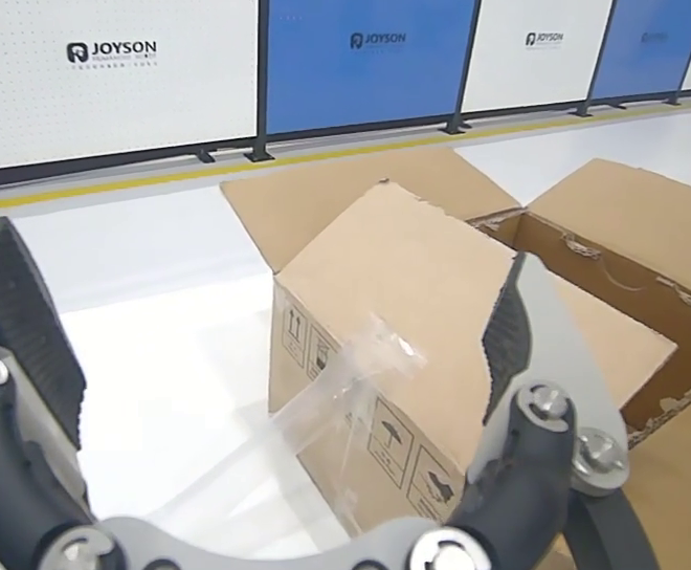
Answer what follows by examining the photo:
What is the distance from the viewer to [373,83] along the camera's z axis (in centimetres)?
292.8

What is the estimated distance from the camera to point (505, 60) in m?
3.418

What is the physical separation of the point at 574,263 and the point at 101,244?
178.0 cm

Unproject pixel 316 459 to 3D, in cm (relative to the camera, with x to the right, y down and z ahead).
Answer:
(-2.3, 13.8, 41.2)

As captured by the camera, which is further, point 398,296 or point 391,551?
point 398,296

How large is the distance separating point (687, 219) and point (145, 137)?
2339mm

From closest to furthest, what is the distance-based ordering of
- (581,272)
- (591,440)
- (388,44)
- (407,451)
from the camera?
(591,440)
(407,451)
(581,272)
(388,44)

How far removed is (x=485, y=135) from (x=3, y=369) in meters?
3.709

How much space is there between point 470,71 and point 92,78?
2.373 m

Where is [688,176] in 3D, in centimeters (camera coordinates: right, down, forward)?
(202.2, -64.5, 315.1)

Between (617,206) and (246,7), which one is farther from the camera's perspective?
(246,7)

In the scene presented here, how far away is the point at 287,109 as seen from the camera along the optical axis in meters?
2.696

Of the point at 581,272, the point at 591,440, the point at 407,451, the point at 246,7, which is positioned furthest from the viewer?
the point at 246,7

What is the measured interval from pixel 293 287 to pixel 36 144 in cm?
225.1

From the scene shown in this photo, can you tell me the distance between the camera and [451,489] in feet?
0.905

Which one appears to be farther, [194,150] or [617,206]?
[194,150]

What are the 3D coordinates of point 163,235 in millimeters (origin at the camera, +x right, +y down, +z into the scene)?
(-739, -201, 1975)

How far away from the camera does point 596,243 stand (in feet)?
1.639

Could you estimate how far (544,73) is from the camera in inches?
145.90

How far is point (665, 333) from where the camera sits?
469 mm

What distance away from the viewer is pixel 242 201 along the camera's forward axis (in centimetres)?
45.2

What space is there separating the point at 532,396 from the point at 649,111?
5.270 meters

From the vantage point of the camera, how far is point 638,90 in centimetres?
446.7
